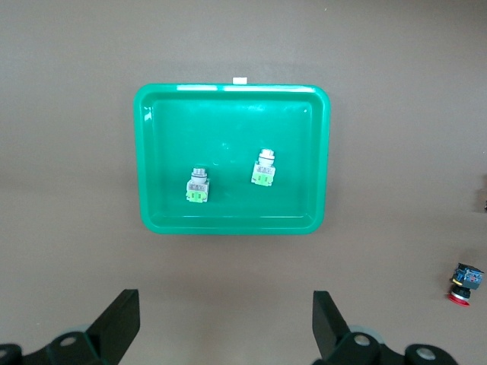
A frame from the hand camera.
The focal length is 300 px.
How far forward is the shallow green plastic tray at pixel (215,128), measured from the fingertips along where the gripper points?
37.9 centimetres

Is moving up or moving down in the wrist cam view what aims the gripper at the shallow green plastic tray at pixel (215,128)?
Up

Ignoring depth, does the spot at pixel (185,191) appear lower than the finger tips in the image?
No

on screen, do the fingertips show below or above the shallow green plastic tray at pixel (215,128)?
Below

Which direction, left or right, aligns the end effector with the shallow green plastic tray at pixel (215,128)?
Left

